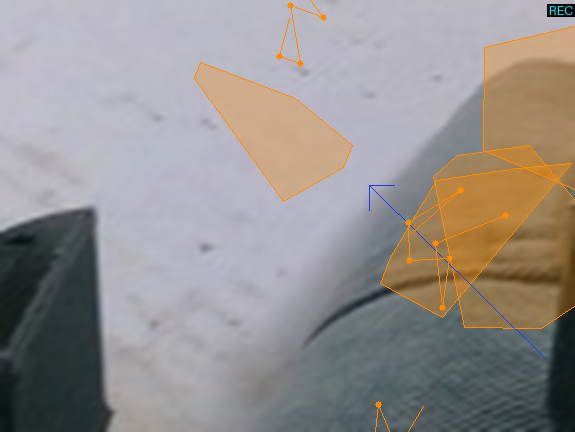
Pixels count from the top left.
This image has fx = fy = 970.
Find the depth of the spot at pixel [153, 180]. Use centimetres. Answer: Roughly 21.8 centimetres.
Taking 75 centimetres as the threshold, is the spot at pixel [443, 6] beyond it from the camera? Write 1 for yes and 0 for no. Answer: 0
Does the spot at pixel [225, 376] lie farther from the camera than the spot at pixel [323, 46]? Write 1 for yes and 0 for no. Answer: 0
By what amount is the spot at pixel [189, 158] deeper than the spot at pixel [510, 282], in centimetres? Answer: That's about 8.4 centimetres.
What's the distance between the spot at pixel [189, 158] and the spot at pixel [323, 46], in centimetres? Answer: Best guess: 7.4 centimetres.
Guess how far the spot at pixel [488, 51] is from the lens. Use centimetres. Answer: The camera is 30.9 centimetres from the spot at pixel [488, 51].
